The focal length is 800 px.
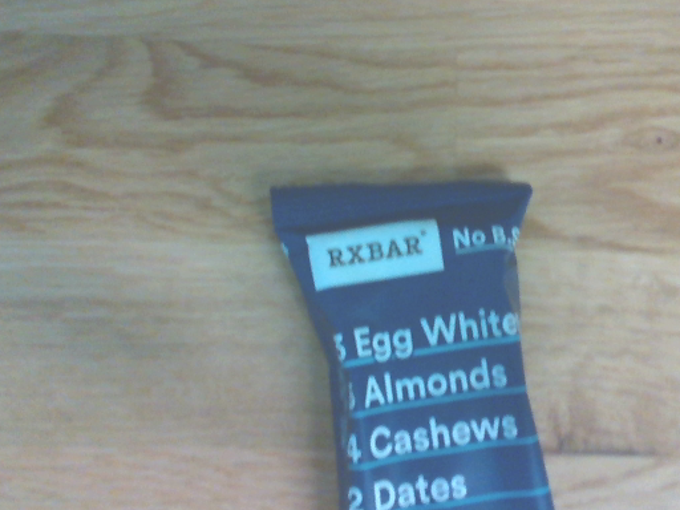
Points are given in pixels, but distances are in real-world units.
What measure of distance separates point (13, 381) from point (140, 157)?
64 millimetres

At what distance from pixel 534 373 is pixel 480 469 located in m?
0.033

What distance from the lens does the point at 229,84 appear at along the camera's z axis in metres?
0.213

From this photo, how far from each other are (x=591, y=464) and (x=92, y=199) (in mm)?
145

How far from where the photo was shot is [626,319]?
0.211 metres

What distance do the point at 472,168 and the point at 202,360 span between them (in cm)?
8.6

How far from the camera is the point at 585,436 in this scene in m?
0.208

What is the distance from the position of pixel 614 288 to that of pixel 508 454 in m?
0.055

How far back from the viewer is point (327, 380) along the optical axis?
207 millimetres

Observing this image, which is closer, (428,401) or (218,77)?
(428,401)

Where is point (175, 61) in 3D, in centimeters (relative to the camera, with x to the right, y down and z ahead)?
(-4.3, -5.1, 21.3)

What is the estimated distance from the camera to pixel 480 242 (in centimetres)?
19.4

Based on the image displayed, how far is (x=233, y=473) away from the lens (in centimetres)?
20.5

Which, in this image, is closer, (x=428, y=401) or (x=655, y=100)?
(x=428, y=401)

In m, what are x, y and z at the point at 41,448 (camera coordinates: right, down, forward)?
(-0.073, 0.047, 0.204)

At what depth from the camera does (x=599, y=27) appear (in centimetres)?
21.7

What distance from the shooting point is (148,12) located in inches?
8.41

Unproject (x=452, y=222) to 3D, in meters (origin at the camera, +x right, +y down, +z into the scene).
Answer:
(0.027, -0.008, 0.196)

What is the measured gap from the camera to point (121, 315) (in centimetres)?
20.7

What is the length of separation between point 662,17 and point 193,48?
0.127 m
